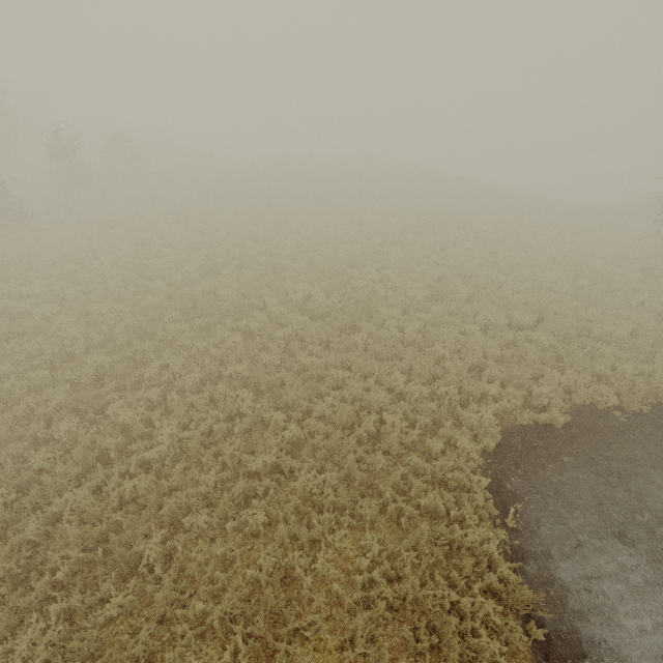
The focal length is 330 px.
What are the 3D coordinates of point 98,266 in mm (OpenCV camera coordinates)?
(-9307, -2591, 13266)

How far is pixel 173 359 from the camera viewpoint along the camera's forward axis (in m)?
8.95

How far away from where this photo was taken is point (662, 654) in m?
4.98

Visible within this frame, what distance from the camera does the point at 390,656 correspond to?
4738 mm

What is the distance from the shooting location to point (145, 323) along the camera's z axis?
10242 millimetres

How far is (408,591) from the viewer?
5074mm

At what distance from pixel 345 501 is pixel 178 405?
4601mm

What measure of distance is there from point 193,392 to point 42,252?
11.1 m

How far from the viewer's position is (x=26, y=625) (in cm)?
462

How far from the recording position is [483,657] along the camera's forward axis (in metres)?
4.76

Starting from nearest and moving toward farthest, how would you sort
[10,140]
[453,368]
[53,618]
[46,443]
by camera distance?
[53,618], [46,443], [453,368], [10,140]

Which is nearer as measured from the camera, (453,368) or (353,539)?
(353,539)

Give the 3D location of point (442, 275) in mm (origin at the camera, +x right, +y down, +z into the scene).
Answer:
(4816, -2442, 14336)

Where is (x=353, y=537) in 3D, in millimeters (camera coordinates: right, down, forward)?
(402, 3712, 5984)

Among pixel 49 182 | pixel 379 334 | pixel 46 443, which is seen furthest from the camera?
pixel 49 182

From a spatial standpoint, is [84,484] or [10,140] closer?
[84,484]

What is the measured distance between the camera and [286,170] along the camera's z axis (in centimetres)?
2886

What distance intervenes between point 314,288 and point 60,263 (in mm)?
9740
